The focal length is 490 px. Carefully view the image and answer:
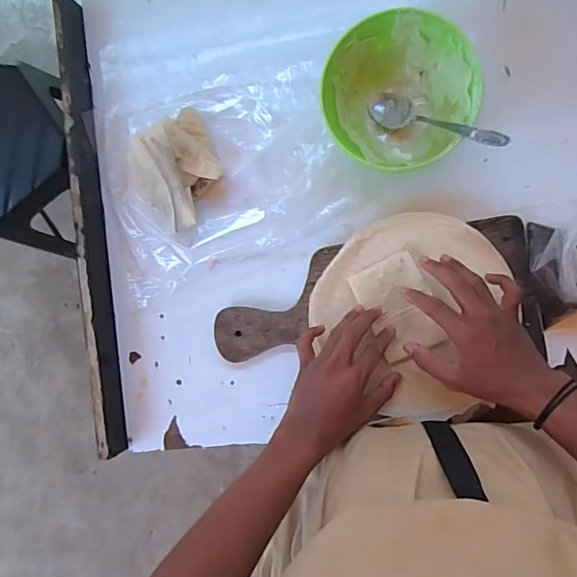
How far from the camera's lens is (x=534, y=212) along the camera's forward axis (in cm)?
51.7

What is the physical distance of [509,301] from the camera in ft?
1.537

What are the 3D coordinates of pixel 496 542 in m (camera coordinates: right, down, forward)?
(0.134, 0.164, 0.317)

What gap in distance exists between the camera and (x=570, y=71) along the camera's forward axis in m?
0.512

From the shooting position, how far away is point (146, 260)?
0.590 metres

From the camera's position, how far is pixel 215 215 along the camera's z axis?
58.1 centimetres

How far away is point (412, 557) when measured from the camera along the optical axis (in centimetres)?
30.9

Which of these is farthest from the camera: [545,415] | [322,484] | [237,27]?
[237,27]

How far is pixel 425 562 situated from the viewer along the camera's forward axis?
0.304 m

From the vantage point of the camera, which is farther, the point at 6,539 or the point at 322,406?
the point at 6,539

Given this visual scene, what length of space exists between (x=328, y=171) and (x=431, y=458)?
0.316 metres

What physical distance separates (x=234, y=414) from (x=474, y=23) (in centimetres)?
51.2

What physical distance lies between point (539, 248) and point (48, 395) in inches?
54.60

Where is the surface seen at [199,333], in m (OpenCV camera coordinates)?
(-0.106, 0.053, 0.587)

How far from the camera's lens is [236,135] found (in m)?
0.566

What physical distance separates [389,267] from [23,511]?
141.6 cm

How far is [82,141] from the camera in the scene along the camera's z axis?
1.902 ft

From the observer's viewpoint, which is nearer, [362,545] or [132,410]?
[362,545]

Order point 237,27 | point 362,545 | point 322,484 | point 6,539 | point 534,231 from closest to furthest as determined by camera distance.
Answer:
point 362,545, point 322,484, point 534,231, point 237,27, point 6,539

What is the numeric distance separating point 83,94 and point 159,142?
0.460ft

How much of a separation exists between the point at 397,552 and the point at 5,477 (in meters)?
1.459

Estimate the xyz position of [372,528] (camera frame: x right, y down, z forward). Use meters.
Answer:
(0.058, 0.165, 0.337)

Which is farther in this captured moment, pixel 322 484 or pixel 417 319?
pixel 417 319
